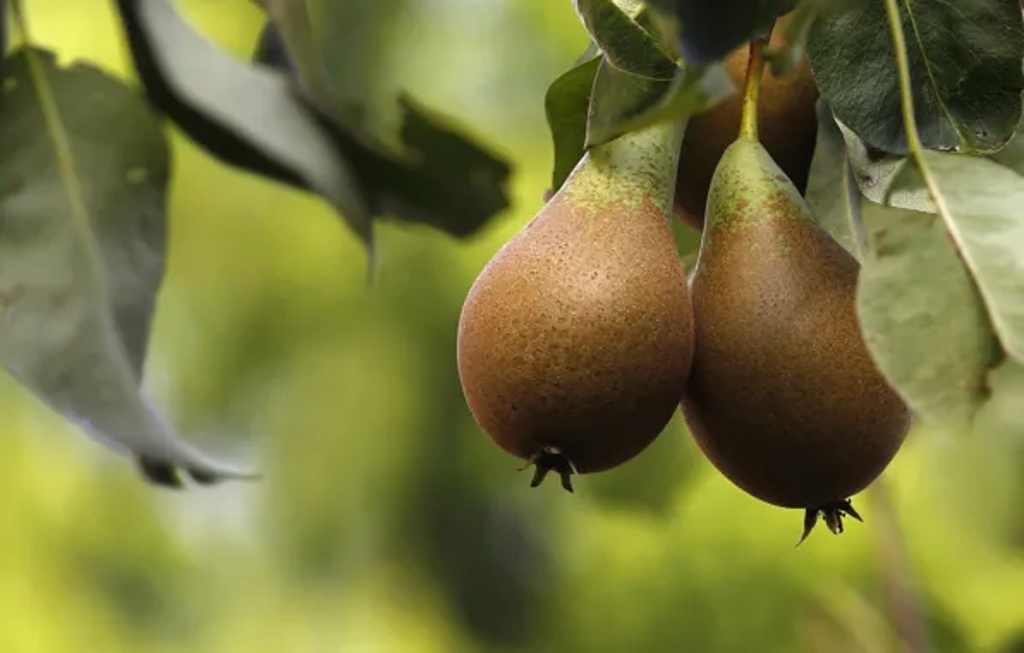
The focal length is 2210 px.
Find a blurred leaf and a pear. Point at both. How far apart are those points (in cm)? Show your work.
Blurred leaf: at (923, 317), depth ≈ 48.1 cm
Pear: at (782, 346), depth ≈ 51.3 cm
Gap across the image ≈ 2.8 cm
Depth gap = 51.3 - 48.1 = 3.2 cm
Straight-line distance = √(gap across the image² + depth gap²) = √(2.8² + 3.2²) = 4.3 cm
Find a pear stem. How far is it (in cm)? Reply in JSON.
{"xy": [753, 90], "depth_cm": 55.5}
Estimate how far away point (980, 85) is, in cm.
55.5
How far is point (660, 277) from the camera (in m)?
0.52
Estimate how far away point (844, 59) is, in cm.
54.2
